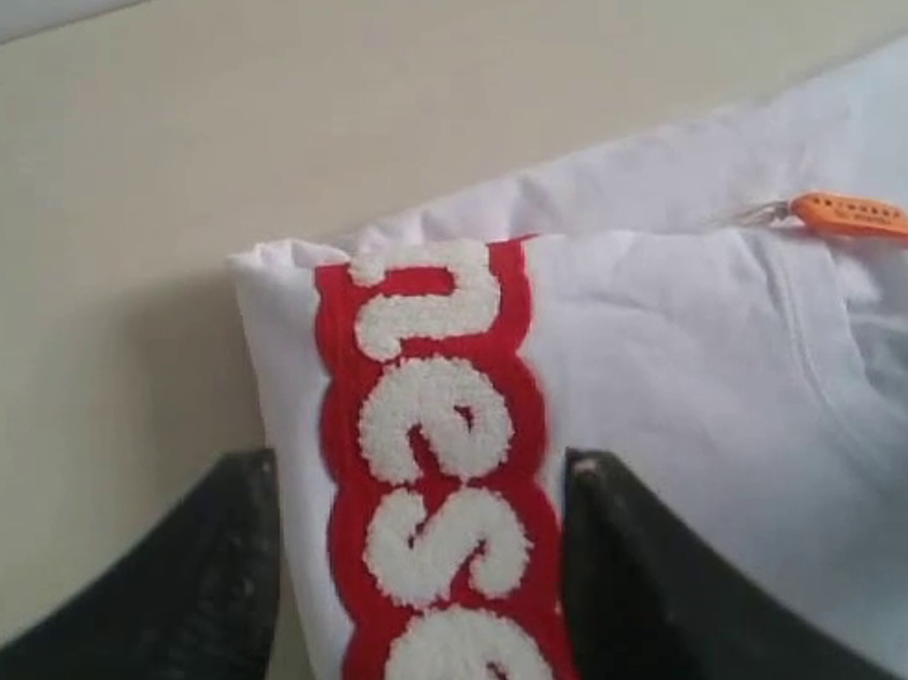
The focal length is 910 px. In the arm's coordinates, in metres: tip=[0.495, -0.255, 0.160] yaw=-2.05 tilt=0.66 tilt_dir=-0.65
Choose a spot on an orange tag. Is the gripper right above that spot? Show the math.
Orange tag: at (851, 215)
Spot straight below the gripper: (349, 532)
Gap right in the picture: about 0.170 m
Gap up in the picture: about 0.107 m
Picture right, in the arm's axes = (cos(yaw), sin(yaw)) = (cos(-2.05), sin(-2.05)) = (-0.461, -0.887)
Picture up, in the arm's axes = (-sin(yaw), cos(yaw)) = (0.887, -0.461)
Move = gap right * picture right + gap up * picture up = 0.170 * (-0.461, -0.887) + 0.107 * (0.887, -0.461) = (0.017, -0.200) m
Goal = tip + move = (0.495, -0.255) + (0.017, -0.200) = (0.512, -0.455) m
Distance to move = sqrt(0.017^2 + (-0.200)^2) = 0.201 m
Lined up (within 0.02 m)? 0.201 >= 0.02, so no
